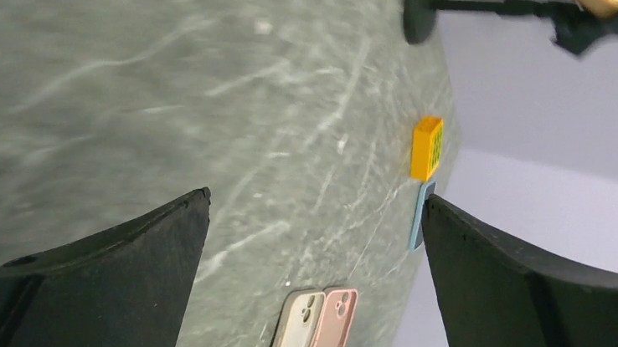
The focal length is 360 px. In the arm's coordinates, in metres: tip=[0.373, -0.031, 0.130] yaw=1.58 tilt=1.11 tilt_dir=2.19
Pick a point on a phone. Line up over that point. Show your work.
Phone: pixel (342, 298)
Going straight down, the gripper lands at: (141, 147)
Offset right in the picture ≈ 0.252 m
Offset up in the picture ≈ -0.298 m
Picture right, in the arm's axes = (cos(yaw), sin(yaw)) = (cos(1.58), sin(1.58)) = (-0.009, 1.000)
Picture up, in the arm's axes = (-sin(yaw), cos(yaw)) = (-1.000, -0.009)
Move = offset right * picture right + offset up * picture up = 0.252 * (-0.009, 1.000) + (-0.298) * (-1.000, -0.009) = (0.296, 0.255) m
Goal = tip + move = (0.373, -0.031) + (0.296, 0.255) = (0.669, 0.224) m
Length of the move = sqrt(0.296^2 + 0.255^2) = 0.391 m
Already lined up (within 0.02 m)? 0.391 >= 0.02, so no
